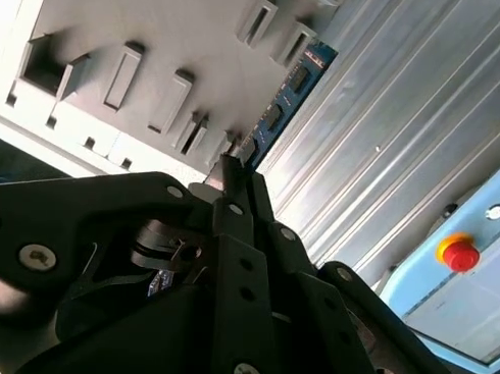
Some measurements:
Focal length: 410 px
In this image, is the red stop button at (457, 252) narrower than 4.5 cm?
Yep
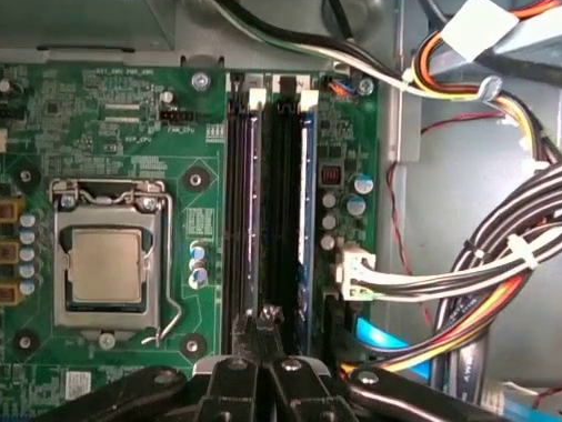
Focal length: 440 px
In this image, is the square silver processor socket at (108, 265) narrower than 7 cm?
Yep
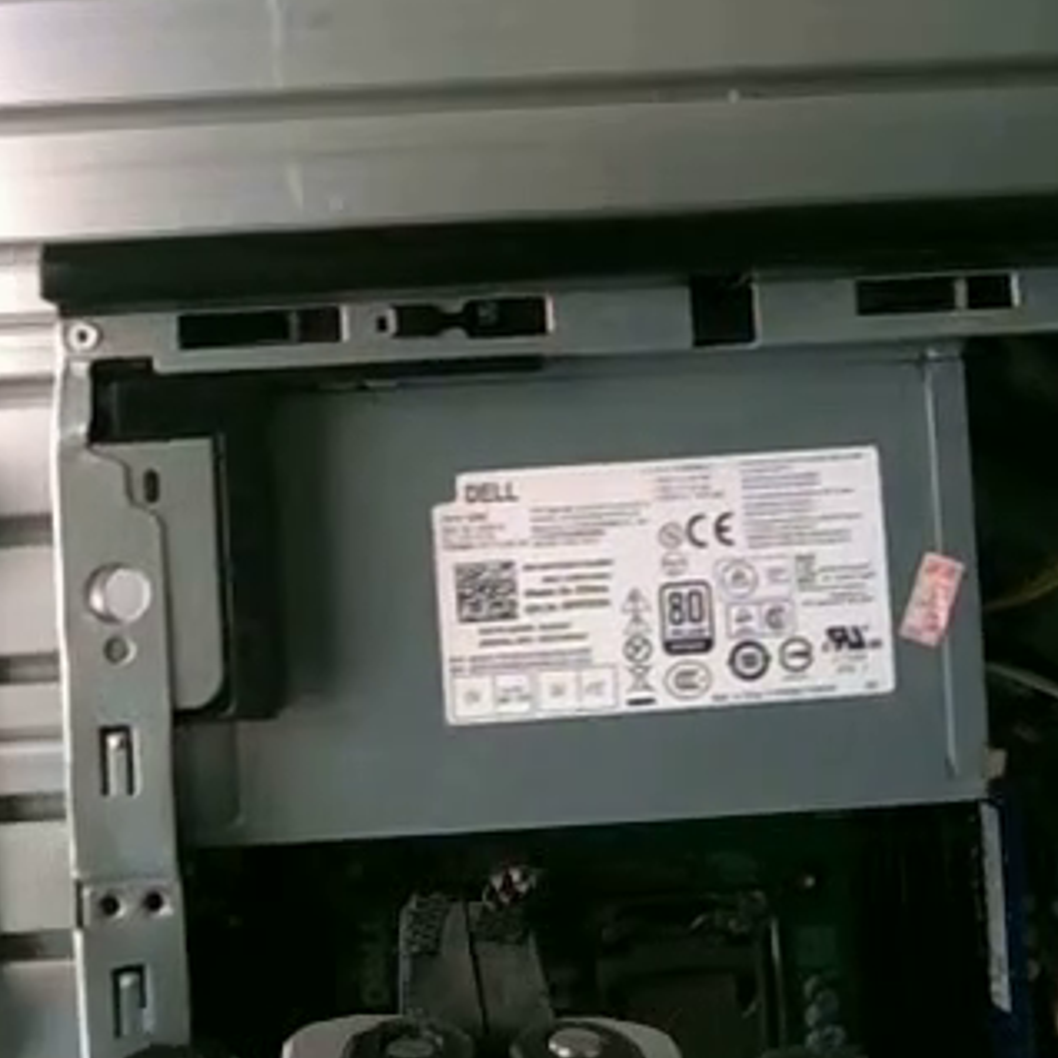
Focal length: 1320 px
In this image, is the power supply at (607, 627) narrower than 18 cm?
Yep
